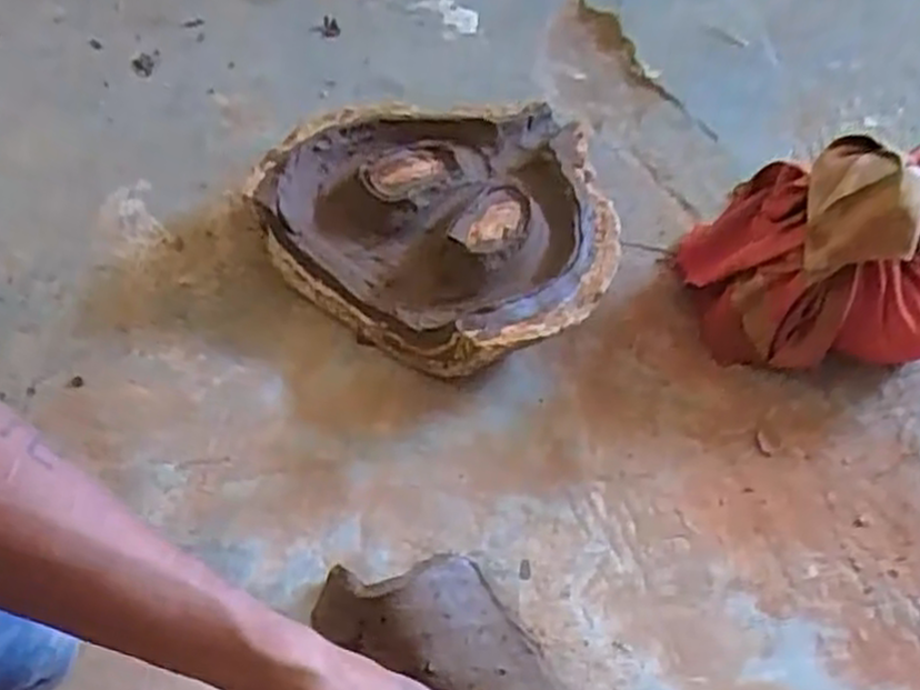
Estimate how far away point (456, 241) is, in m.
0.642
